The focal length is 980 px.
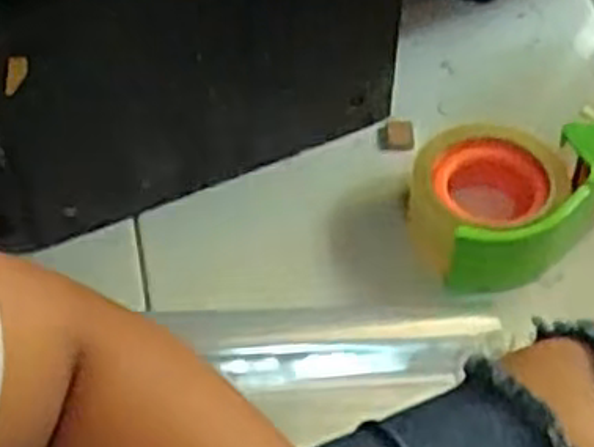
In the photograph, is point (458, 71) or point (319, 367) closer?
point (319, 367)

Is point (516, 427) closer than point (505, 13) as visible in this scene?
Yes

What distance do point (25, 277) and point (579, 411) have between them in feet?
0.796

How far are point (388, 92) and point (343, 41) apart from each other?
75 mm

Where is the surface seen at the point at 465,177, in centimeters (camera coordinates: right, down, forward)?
(11.4, -3.2, 67.8)

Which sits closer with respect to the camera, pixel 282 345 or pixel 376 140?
pixel 282 345

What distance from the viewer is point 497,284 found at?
0.652 metres

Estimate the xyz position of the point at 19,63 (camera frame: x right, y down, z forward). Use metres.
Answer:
(-0.155, -0.089, 0.537)

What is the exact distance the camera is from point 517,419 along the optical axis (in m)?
0.415

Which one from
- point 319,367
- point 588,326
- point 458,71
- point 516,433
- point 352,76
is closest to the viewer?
point 516,433

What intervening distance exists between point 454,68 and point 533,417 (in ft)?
1.384

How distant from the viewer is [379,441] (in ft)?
1.420

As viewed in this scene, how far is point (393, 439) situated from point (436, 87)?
1.345 feet

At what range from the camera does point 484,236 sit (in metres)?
0.630

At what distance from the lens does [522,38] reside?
0.795 meters

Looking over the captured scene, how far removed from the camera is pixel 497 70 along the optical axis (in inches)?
30.90

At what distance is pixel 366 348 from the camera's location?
623mm

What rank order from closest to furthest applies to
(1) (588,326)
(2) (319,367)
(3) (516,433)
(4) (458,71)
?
(3) (516,433)
(1) (588,326)
(2) (319,367)
(4) (458,71)

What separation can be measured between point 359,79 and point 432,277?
0.520ft

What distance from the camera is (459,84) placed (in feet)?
2.565

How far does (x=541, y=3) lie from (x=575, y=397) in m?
0.464

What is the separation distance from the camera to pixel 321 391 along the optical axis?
60.8 cm

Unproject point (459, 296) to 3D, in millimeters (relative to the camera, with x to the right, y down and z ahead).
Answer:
(104, 47, 642)
